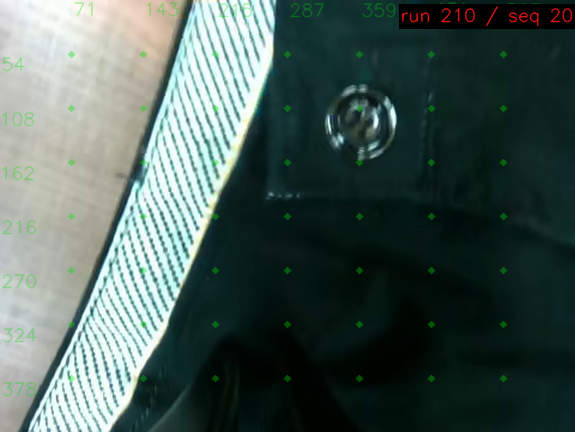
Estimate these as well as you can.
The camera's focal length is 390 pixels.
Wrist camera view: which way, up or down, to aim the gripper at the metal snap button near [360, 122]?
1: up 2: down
1
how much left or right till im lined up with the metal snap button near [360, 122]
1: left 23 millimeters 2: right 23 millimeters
2
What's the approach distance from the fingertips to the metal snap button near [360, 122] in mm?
19 millimeters
